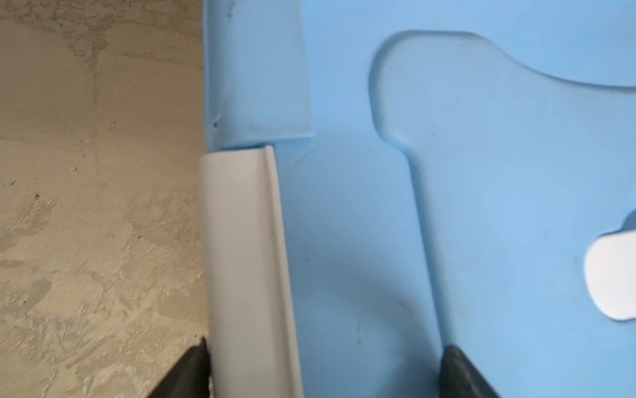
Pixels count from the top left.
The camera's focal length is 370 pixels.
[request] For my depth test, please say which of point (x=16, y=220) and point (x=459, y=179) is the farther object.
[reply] point (x=16, y=220)
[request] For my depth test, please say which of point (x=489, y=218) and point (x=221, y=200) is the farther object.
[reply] point (x=489, y=218)
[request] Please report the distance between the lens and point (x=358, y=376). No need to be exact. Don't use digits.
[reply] nine centimetres
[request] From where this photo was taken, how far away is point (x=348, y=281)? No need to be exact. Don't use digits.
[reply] ten centimetres
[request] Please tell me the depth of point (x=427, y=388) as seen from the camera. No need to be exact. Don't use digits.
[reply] ten centimetres
